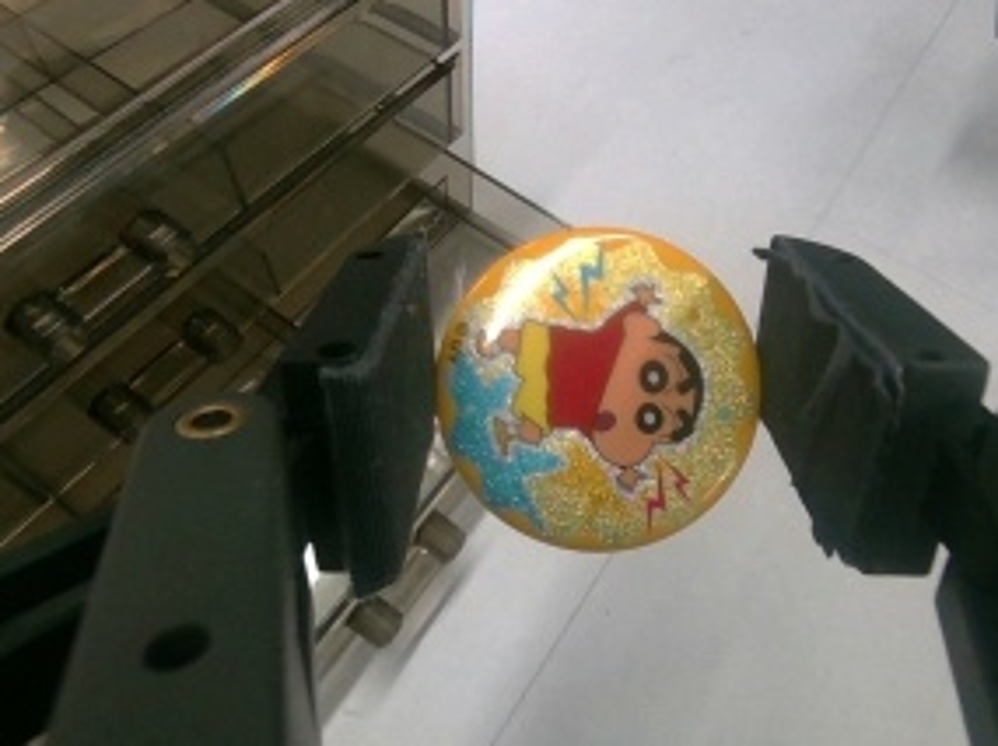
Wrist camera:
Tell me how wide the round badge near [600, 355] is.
4.0cm
